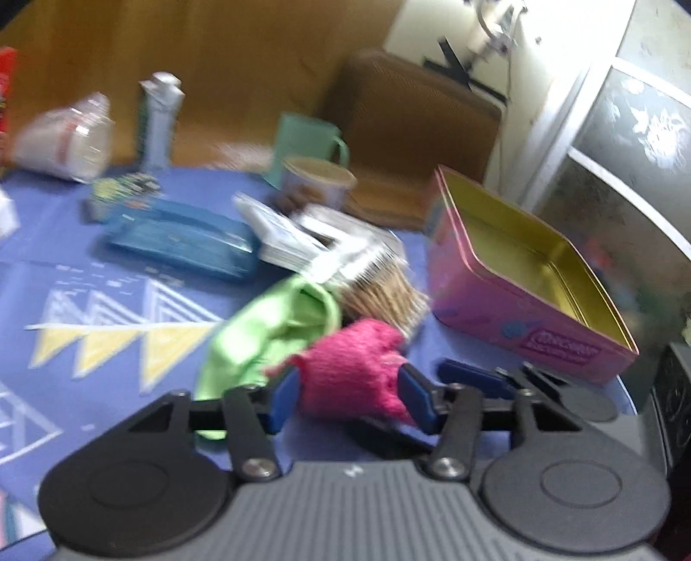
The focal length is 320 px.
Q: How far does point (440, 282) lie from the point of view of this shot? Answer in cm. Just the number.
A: 29.7
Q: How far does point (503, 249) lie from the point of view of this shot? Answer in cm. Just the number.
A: 49.0
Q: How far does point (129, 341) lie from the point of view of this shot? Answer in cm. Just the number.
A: 16.3
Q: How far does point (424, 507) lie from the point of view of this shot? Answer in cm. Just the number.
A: 4.7
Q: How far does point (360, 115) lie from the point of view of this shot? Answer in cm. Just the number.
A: 42.5
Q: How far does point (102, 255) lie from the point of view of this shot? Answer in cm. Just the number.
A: 19.9
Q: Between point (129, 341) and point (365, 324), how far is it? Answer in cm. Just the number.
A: 14.9
